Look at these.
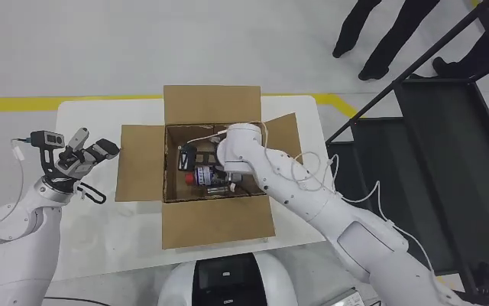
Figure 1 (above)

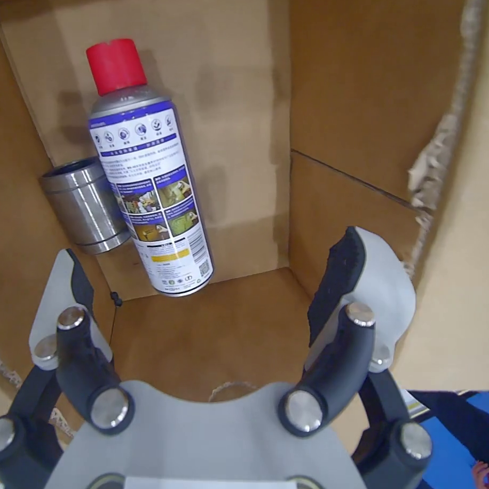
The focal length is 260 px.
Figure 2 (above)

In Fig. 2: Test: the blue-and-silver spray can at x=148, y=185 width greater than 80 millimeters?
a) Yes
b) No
b
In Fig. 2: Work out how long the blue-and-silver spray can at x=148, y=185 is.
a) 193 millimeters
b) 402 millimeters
a
